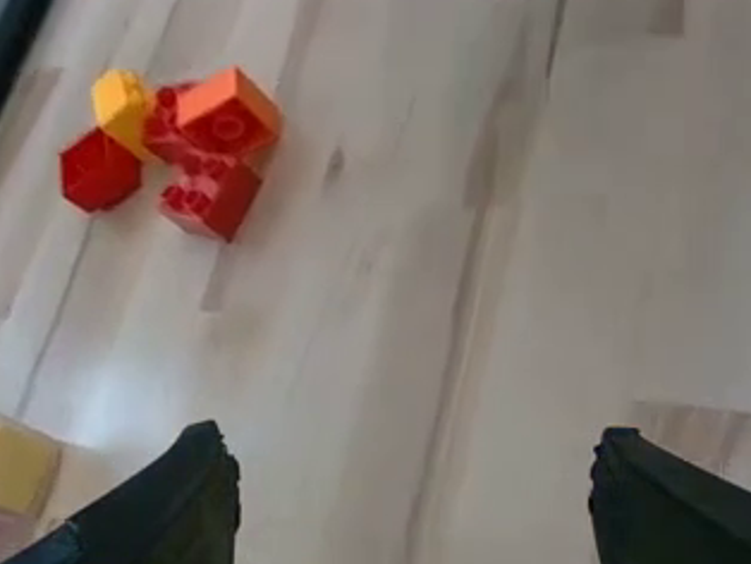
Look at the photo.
- Give your best guess for how wide the orange block at (230, 115) is. Answer in m. Digits only.
= 0.037
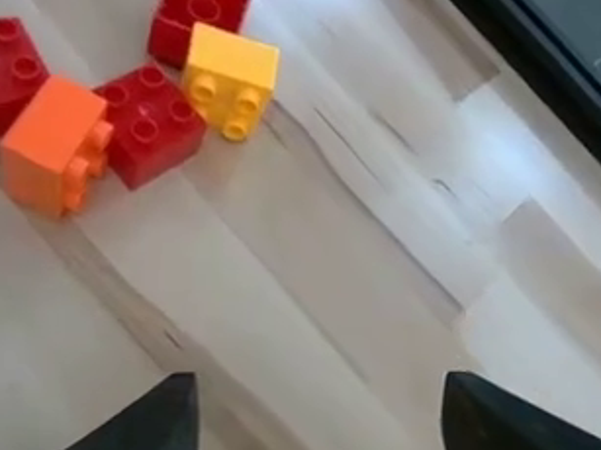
- Give your best guess for how wide the yellow cube at (231, 63) is. Answer in m. Digits only.
= 0.031
